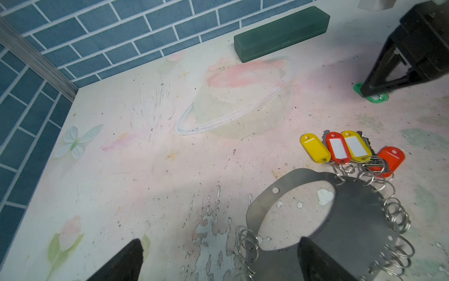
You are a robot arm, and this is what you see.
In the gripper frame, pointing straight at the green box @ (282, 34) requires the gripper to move up.
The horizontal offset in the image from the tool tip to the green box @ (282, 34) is 14.4 centimeters right.
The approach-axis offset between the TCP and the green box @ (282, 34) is 35.0 centimeters.
